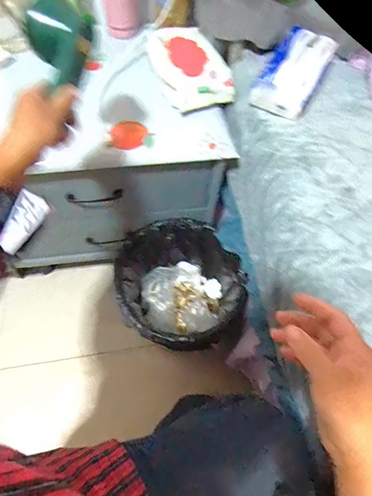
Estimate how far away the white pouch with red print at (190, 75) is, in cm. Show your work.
Edge pixels: (173, 27), (206, 108)
True size: about 16.6 cm
Size in pixels = sqrt((206 - 173)^2 + (108 - 27)^2) = 87 px
Focal length: about 330 px
Distance from the camera = focal length * true size / size in pixels = 330 * 16.6 / 87 = 63.0 cm
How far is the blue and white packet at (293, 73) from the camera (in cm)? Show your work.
Edge pixels: (314, 32), (269, 113)
True size: about 15.5 cm
Size in pixels = sqrt((314 - 269)^2 + (113 - 32)^2) = 93 px
Distance from the camera = focal length * true size / size in pixels = 330 * 15.5 / 93 = 55.0 cm
